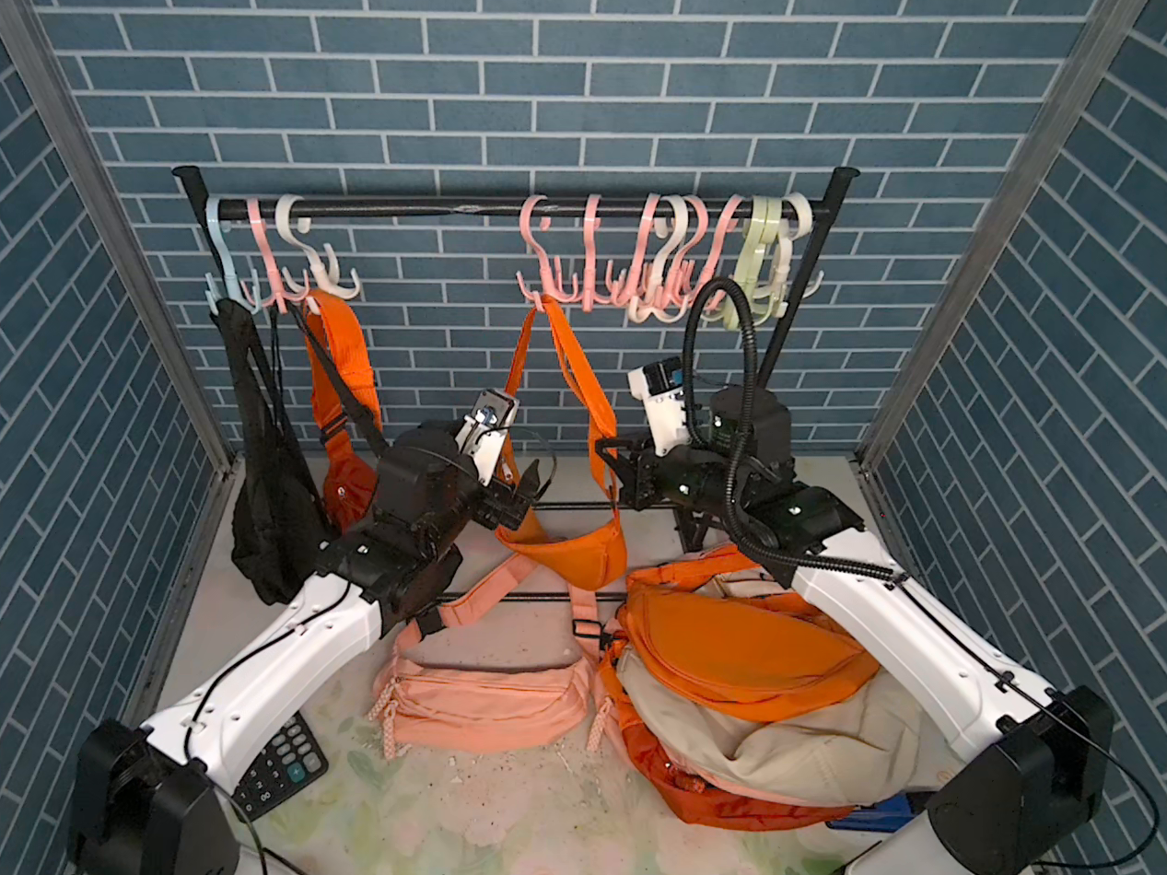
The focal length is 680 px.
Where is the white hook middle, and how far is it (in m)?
(647, 314), 0.734 m
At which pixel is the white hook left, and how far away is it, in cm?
(319, 277), 72.6 cm
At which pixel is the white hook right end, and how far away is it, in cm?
(797, 214), 65.6 cm
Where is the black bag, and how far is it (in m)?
(281, 522), 0.834 m
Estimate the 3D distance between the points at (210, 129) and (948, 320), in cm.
106.4
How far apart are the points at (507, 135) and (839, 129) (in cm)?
41.6
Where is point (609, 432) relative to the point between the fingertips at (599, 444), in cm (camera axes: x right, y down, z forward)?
0.9, -1.1, -2.1
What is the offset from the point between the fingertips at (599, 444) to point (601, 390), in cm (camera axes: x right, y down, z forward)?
0.0, -5.6, -2.9
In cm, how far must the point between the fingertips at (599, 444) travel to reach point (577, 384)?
7.8
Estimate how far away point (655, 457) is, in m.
0.680
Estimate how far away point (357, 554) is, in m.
0.574
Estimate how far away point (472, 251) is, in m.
0.963
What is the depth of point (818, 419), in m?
1.217
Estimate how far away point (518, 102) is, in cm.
81.8
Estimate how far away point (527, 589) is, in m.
1.041
